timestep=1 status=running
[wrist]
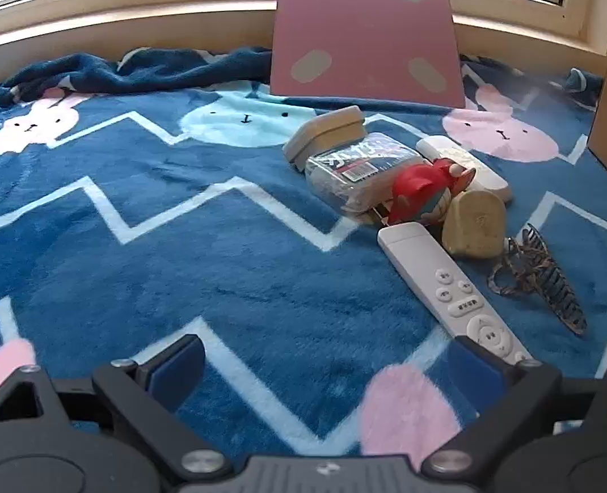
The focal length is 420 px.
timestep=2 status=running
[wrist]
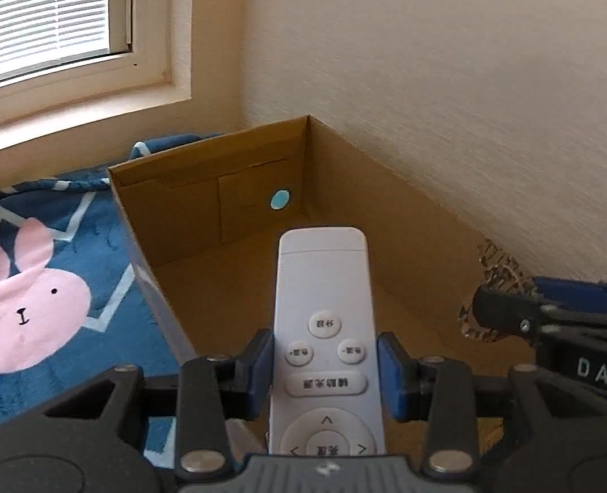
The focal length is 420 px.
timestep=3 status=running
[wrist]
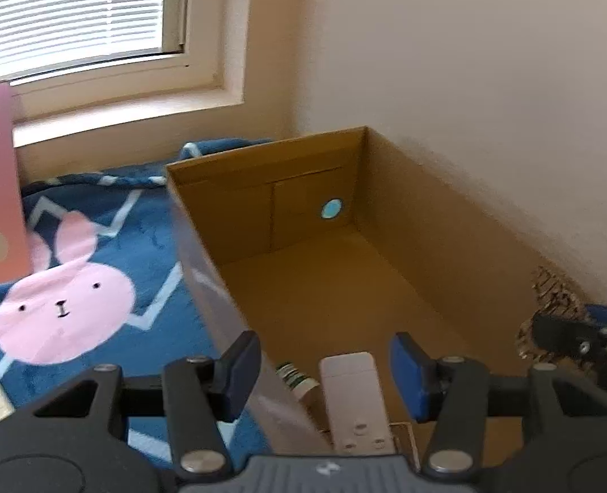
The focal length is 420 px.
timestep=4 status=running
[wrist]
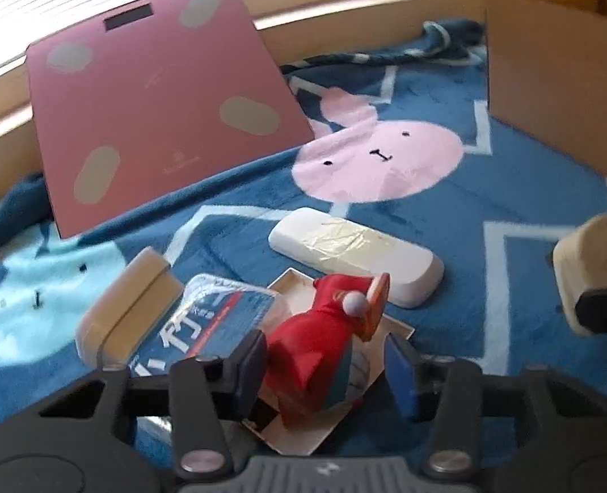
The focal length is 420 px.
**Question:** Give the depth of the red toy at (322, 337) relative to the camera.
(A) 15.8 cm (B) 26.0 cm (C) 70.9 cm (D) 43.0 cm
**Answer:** (A)

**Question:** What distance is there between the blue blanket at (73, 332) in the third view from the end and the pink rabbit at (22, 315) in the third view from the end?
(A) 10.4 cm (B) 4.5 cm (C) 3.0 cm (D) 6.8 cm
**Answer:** (D)

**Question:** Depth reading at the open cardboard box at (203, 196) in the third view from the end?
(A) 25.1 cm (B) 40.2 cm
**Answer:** (B)

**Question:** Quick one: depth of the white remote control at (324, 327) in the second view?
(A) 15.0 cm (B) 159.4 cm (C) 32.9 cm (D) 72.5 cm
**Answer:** (A)

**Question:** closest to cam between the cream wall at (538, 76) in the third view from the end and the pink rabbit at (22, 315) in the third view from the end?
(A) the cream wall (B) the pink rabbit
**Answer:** (A)

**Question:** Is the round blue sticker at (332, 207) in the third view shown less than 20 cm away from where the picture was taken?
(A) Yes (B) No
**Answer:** (B)

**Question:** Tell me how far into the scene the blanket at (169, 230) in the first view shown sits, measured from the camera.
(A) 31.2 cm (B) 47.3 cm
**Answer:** (A)

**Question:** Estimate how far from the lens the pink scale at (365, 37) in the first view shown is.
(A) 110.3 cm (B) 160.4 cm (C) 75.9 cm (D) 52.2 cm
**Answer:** (D)

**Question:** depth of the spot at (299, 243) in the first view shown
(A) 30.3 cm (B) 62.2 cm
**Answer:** (A)

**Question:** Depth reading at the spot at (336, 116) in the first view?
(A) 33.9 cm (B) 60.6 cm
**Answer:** (A)

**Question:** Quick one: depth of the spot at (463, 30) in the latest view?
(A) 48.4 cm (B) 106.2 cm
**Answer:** (A)

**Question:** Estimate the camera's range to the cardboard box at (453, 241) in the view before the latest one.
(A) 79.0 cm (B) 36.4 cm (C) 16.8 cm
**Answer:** (B)

